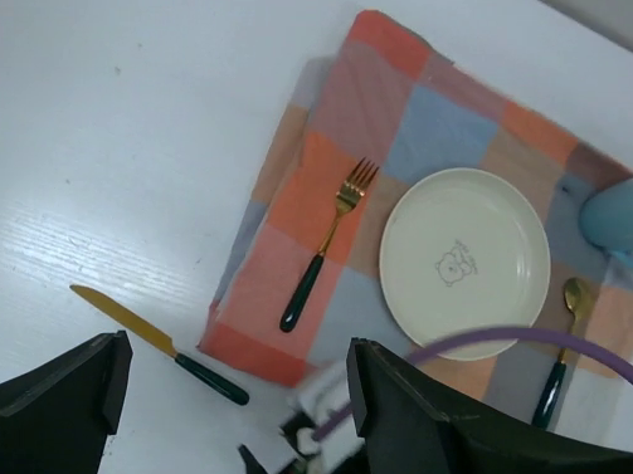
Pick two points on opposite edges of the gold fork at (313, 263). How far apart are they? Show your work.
Actual size ≈ 18.9 cm
Edges: (280, 326), (368, 161)
Size in the image = √((368 − 280)² + (326 − 161)²) = 187 px
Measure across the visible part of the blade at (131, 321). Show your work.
Actual size ≈ 11.1 cm
Edges: (75, 284), (176, 350)
Size in the image = √((176 − 75)² + (350 − 284)²) = 121 px
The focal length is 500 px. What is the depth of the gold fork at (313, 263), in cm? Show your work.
Distance from the camera = focal length × actual size / size in the image = 500 × 18.9 / 187 = 50.5 cm
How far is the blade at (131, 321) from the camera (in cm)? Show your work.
Distance from the camera = focal length × actual size / size in the image = 500 × 11.1 / 121 = 45.9 cm
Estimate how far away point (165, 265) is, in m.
0.47
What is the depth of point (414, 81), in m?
0.51
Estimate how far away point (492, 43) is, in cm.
54.6
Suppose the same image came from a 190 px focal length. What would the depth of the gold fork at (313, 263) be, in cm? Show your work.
Distance from the camera = focal length × actual size / size in the image = 190 × 18.9 / 187 = 19.2 cm
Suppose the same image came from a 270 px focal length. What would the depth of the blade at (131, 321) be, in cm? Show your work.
Distance from the camera = focal length × actual size / size in the image = 270 × 11.1 / 121 = 24.8 cm
